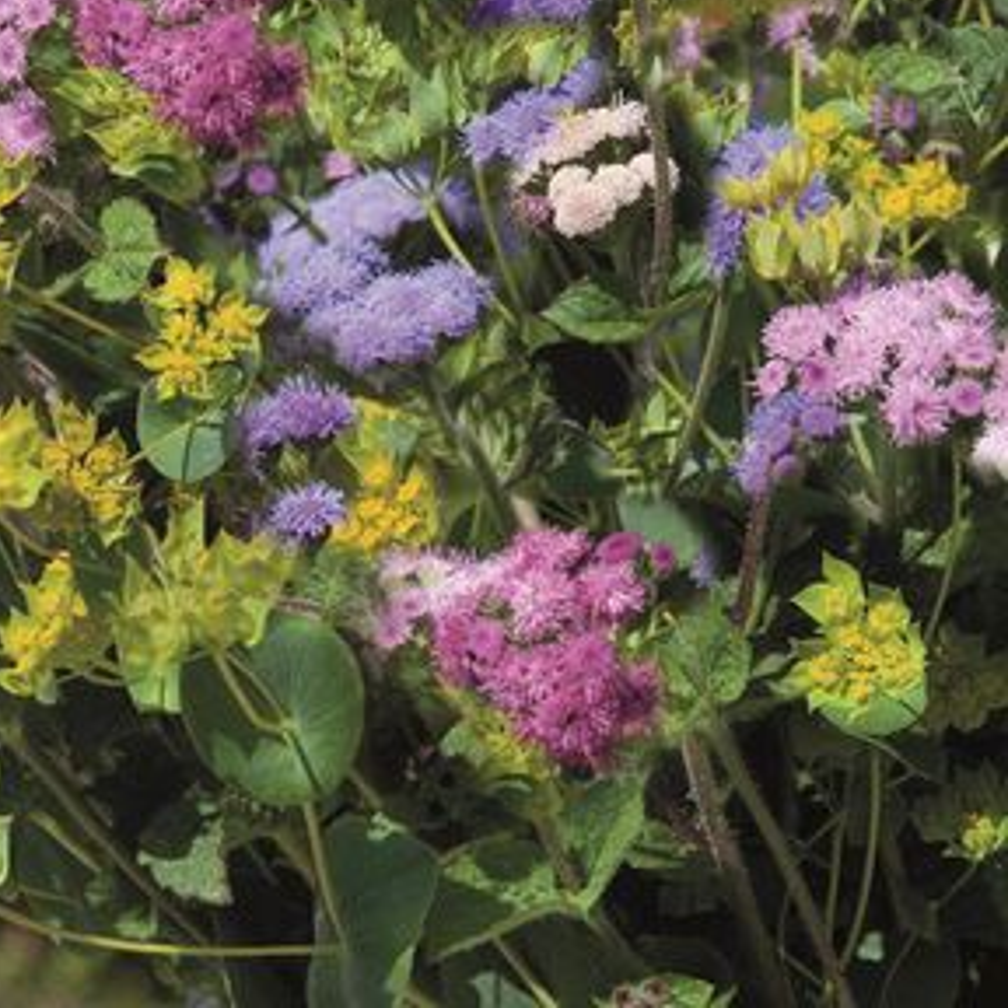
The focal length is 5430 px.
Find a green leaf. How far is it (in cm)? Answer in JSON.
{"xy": [278, 712], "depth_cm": 104.4}
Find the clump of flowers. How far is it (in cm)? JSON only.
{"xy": [540, 635], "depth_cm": 103.2}
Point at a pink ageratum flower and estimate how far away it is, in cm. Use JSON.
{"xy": [159, 19], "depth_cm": 107.6}
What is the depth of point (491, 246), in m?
1.151
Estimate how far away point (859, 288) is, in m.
1.060
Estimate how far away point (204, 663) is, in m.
1.045
